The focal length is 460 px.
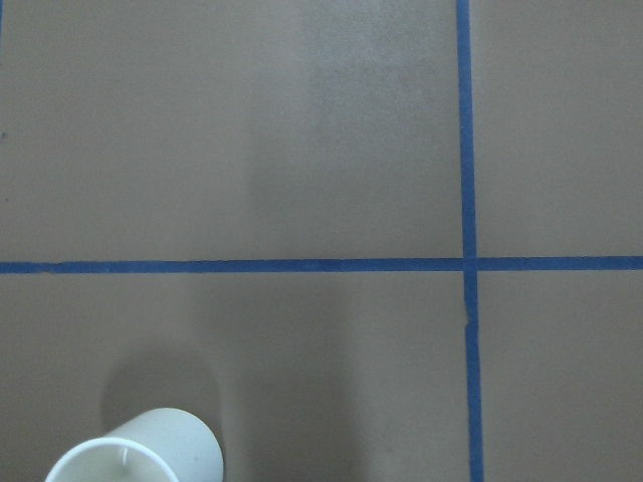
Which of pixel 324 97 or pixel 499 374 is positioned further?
pixel 324 97

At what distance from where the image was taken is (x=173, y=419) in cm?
34.0

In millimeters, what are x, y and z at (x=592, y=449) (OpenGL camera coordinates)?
(195, -152, -334)

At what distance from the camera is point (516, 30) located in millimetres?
360

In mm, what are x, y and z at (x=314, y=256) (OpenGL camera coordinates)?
(-6, -13, -363)

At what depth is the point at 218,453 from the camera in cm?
34.8

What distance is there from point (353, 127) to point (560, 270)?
0.625 feet

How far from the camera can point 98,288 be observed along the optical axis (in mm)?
378

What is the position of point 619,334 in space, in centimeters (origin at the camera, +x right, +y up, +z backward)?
(21.6, -7.0, -33.8)

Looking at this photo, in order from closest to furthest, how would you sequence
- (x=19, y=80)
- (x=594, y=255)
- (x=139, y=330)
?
(x=594, y=255) → (x=139, y=330) → (x=19, y=80)

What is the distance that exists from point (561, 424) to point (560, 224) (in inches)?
5.76

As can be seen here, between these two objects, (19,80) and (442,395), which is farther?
(19,80)

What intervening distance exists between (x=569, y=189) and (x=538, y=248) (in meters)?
0.050

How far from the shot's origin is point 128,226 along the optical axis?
0.380 m

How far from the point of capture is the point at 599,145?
34.8cm

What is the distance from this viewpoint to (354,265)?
1.180 ft

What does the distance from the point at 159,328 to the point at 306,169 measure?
0.174 m

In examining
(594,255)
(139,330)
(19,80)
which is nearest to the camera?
(594,255)

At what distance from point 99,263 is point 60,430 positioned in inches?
5.42

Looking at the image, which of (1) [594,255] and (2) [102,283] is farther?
(2) [102,283]

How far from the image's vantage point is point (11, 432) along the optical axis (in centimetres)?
37.7

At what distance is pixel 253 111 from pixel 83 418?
282 mm

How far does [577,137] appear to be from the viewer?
35.0cm
